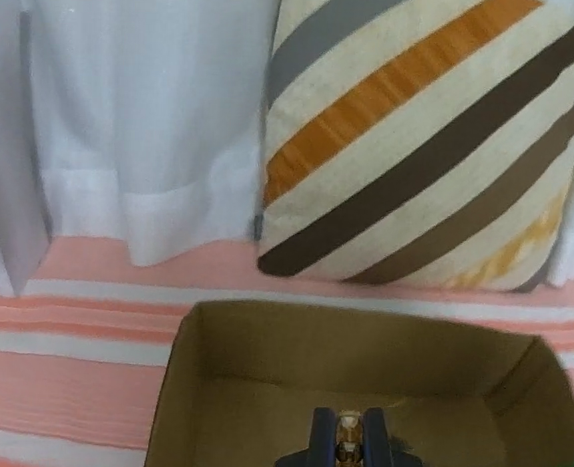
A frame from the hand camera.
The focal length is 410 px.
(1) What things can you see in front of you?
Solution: A cushion, a curtain, an open box and a striped cloth
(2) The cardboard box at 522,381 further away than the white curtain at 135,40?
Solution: No
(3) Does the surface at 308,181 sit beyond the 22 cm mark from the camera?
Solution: Yes
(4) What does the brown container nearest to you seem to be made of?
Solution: It seems to be made of cardboard.
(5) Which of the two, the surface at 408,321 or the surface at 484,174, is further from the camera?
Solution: The surface at 484,174, it's more distant.
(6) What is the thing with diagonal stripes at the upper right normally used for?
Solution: It is normally used for leaning or resting on comfortably.
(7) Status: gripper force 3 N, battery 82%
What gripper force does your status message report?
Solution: 3 N
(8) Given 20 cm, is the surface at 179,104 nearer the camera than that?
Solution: No
